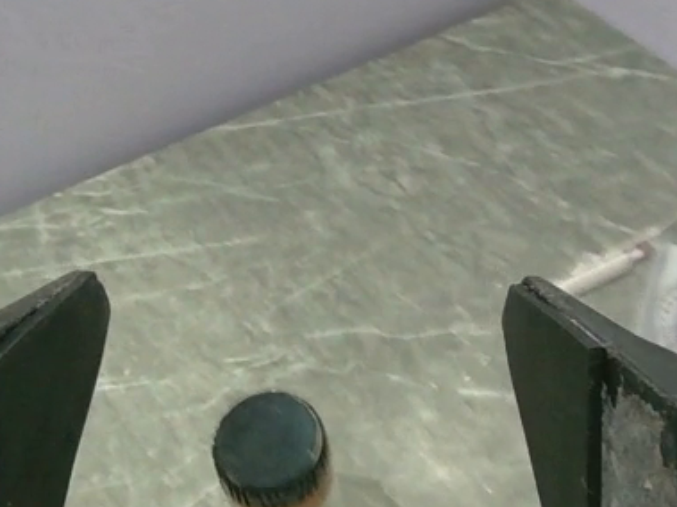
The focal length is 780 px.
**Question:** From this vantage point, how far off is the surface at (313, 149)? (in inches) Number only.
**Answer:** 24.5

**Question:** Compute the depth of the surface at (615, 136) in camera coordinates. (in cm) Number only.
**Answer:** 61.0

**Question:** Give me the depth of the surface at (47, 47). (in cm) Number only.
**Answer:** 55.2

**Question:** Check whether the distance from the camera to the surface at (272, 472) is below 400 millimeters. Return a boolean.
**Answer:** True

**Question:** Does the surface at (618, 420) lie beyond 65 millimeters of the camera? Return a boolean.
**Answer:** True

